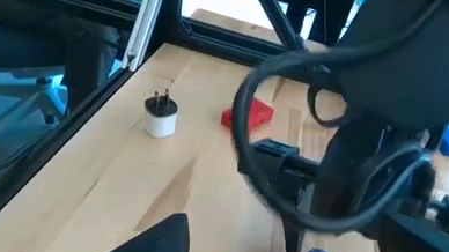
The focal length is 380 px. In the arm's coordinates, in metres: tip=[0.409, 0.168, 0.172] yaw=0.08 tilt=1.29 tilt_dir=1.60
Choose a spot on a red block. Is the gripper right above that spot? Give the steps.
Red block: pixel (263, 111)
Spot straight below the gripper: below the picture
Gap right in the picture ≈ 0.024 m
Gap up in the picture ≈ 0.332 m
Picture right, in the arm's axes = (cos(yaw), sin(yaw)) = (cos(0.08), sin(0.08)) = (0.997, 0.080)
Picture up, in the arm's axes = (-sin(yaw), cos(yaw)) = (-0.080, 0.997)
Move = gap right · picture right + gap up · picture up = 0.024 · (0.997, 0.080) + 0.332 · (-0.080, 0.997) = (-0.003, 0.333) m
New position = tip + move = (0.409, 0.168) + (-0.003, 0.333) = (0.406, 0.501) m
Distance to move = √((-0.003)² + 0.333²) = 0.333 m
Lined up (within 0.02 m)? 0.333 ≥ 0.02, so no
